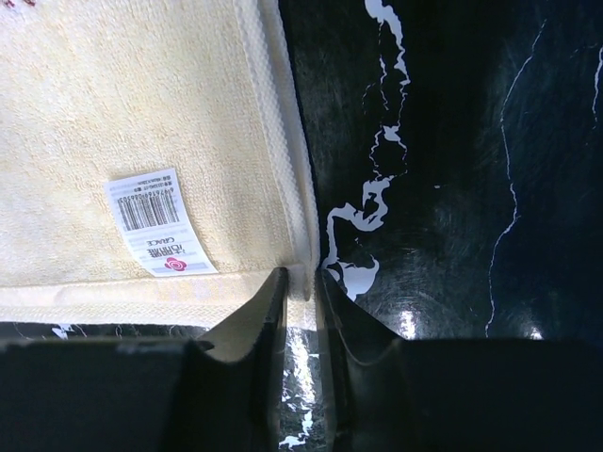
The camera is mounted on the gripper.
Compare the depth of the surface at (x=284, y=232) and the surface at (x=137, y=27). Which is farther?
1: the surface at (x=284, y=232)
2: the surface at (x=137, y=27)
1

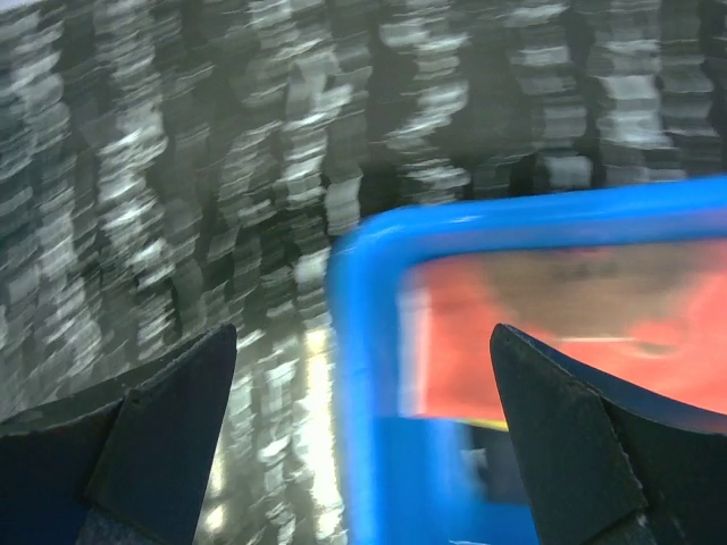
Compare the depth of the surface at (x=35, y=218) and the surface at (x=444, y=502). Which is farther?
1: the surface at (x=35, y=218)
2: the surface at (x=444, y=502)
1

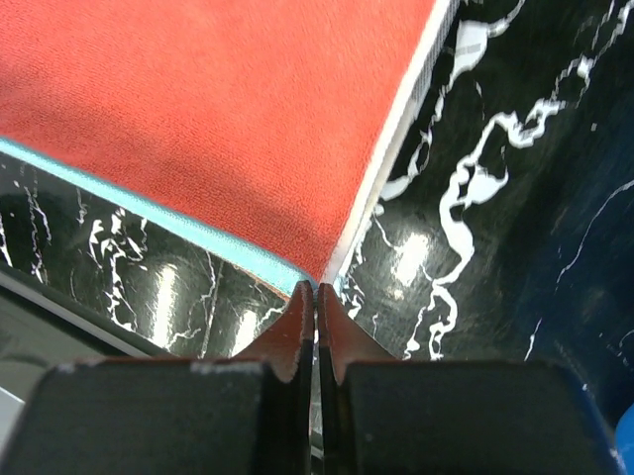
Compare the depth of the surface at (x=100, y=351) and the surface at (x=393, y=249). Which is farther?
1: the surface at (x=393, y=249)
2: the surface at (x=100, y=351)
2

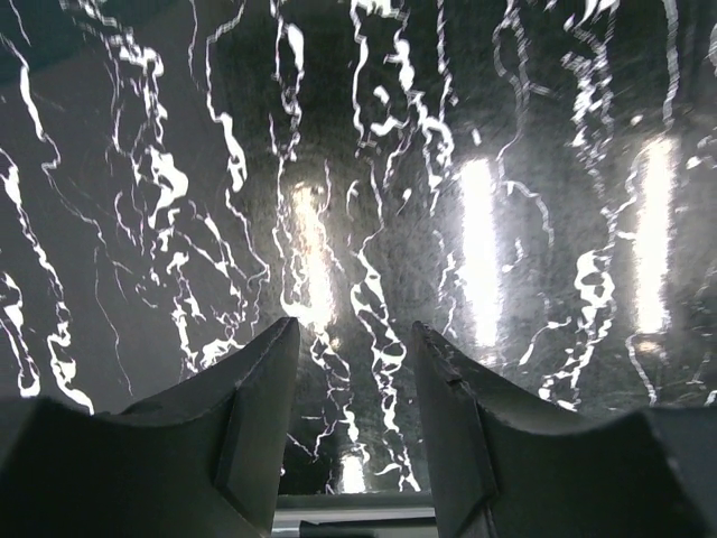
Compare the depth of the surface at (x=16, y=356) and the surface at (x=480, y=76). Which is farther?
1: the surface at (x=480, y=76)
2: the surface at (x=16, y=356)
2

